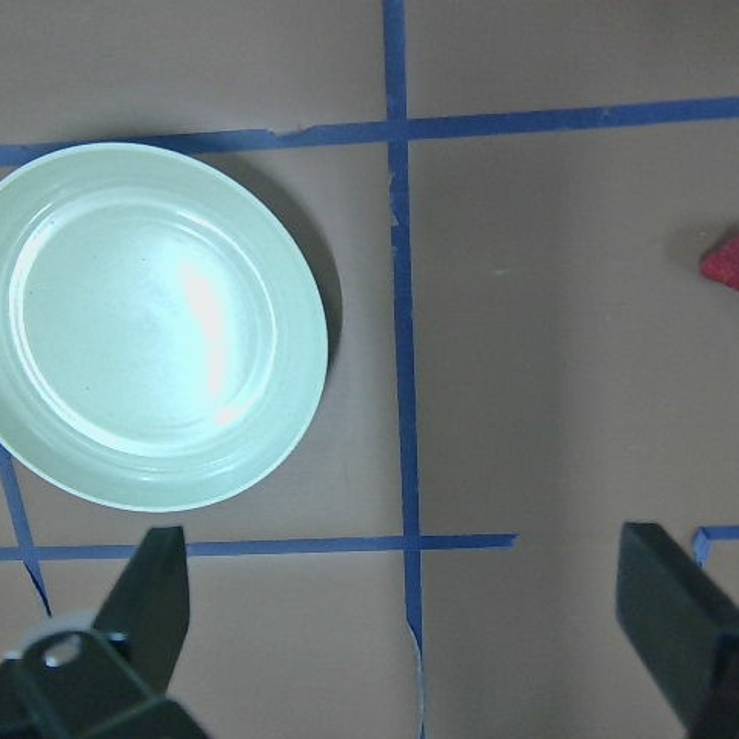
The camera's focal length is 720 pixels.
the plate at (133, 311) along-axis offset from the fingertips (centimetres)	22.8
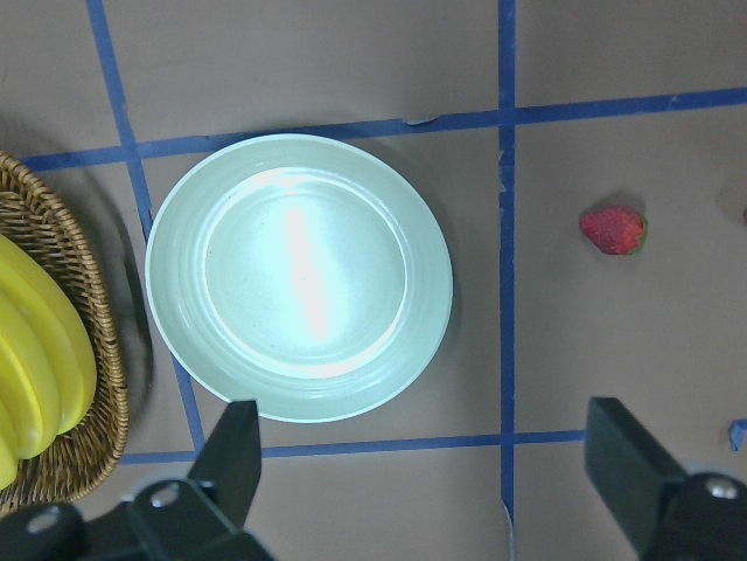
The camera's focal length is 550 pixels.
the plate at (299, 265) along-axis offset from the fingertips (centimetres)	20.8
